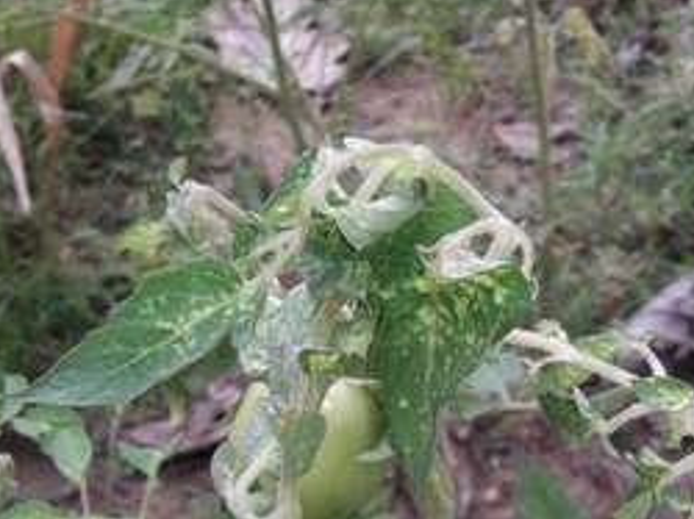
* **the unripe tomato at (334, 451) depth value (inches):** 28.8
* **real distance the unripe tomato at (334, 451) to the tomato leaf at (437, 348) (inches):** 2.4
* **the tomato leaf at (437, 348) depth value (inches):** 27.1
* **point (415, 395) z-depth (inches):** 27.3
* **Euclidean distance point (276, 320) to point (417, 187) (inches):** 2.3
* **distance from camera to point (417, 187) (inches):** 27.3
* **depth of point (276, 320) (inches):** 27.4
